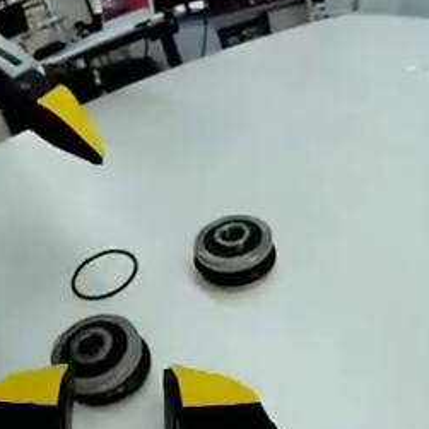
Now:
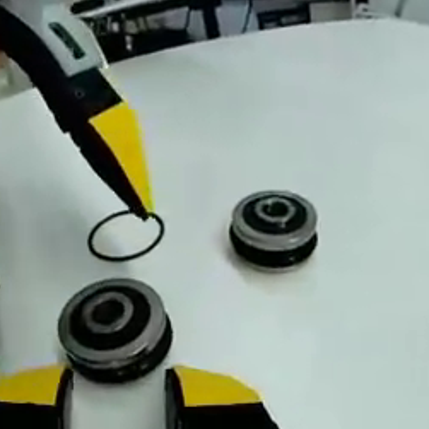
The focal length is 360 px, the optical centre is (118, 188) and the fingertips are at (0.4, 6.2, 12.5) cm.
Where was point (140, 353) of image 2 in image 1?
[123, 376]
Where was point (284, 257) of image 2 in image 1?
[246, 275]
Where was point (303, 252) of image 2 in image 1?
[263, 267]
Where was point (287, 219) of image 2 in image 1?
[244, 241]
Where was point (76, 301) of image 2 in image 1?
[64, 339]
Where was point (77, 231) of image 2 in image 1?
[61, 274]
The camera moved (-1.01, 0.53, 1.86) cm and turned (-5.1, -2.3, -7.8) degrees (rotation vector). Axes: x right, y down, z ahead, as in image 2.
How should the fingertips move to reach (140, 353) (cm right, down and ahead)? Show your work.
Match in image 1: (123, 376)
Lens distortion: too large to triangulate
Depth by eye ≈ 11.6 cm
Right of the camera ≈ 0.8 cm
Down from the camera ≈ 5.7 cm
From the fingertips = (right, down, depth) − fingertips = (0.8, 5.7, 11.6) − (0.4, 6.2, 12.5) = (0.4, -0.5, -0.9) cm
If I closed now, would that point be between the fingertips? yes
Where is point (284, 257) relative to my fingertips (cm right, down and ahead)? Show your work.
Match in image 1: (246, 275)
Lens distortion: too large to triangulate
Depth by eye ≈ 14.5 cm
Right of the camera ≈ 7.3 cm
Down from the camera ≈ 3.0 cm
From the fingertips = (right, down, depth) − fingertips = (7.3, 3.0, 14.5) − (0.4, 6.2, 12.5) = (6.9, -3.2, 2.0) cm
If I closed now, would that point be between the fingertips? no
